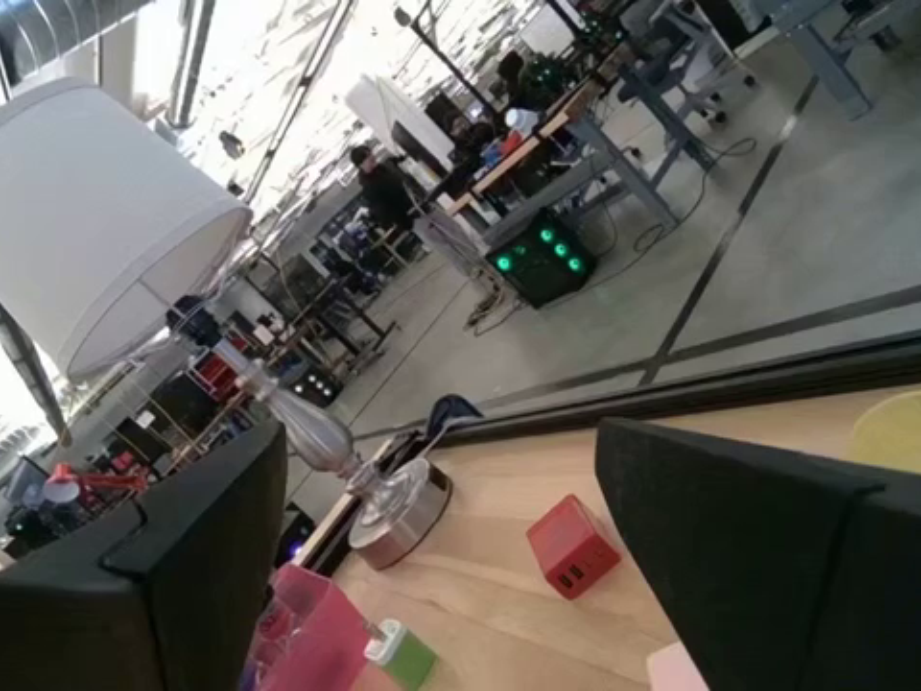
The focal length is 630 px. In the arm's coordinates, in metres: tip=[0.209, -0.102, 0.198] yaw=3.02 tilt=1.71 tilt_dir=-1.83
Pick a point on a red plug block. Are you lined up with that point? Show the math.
Red plug block: at (574, 555)
Spot straight below the gripper: below the picture
Error right in the picture ≈ -0.043 m
Error up in the picture ≈ 0.261 m
Picture right, in the arm's axes = (cos(yaw), sin(yaw)) = (cos(3.02), sin(3.02)) = (-0.993, 0.121)
Picture up, in the arm's axes = (-sin(yaw), cos(yaw)) = (-0.121, -0.993)
Move = error right * picture right + error up * picture up = -0.043 * (-0.993, 0.121) + 0.261 * (-0.121, -0.993) = (0.011, -0.264) m
New position = tip + move = (0.209, -0.102) + (0.011, -0.264) = (0.220, -0.366) m
Length of the move = sqrt(0.011^2 + (-0.264)^2) = 0.264 m
Lined up (within 0.02 m)? 0.264 >= 0.02, so no
